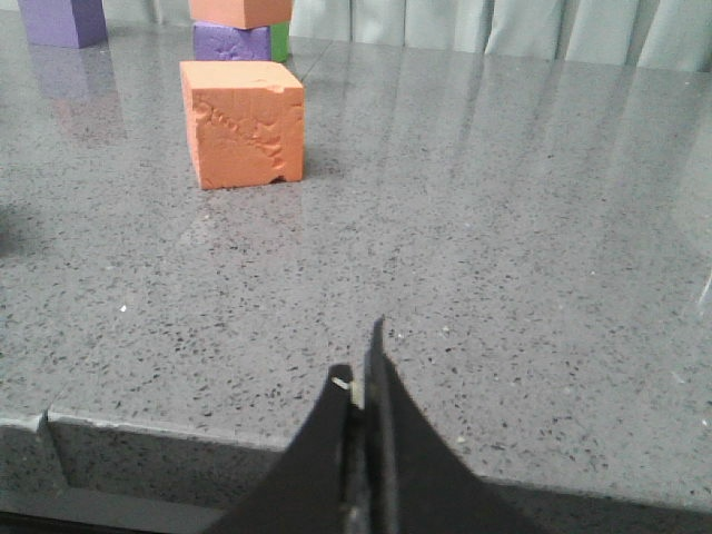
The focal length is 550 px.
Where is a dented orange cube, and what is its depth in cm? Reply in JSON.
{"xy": [243, 105], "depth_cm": 30.8}
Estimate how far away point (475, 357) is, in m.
0.217
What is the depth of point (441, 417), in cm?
19.1
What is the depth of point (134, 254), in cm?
26.4
